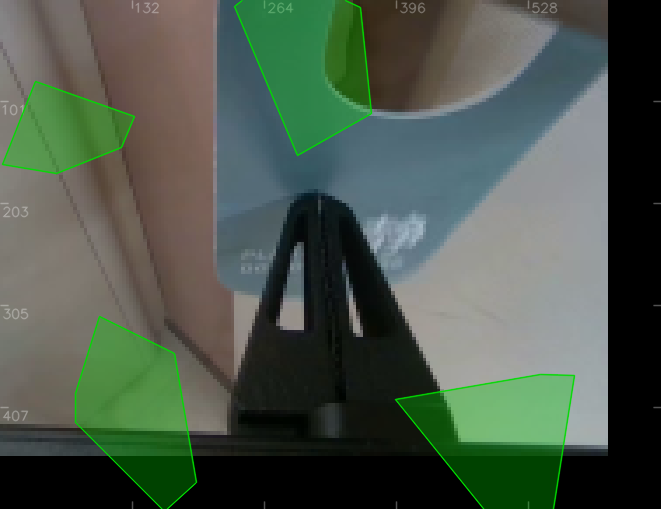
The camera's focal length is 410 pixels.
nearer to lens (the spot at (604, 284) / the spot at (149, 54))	The spot at (604, 284)
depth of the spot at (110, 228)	0.635 metres
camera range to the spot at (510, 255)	0.193 metres
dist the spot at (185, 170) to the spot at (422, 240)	0.415 metres
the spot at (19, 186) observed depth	0.479 metres
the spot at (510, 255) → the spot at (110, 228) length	0.597 metres
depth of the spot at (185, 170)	0.541 metres
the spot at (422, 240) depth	0.194 metres
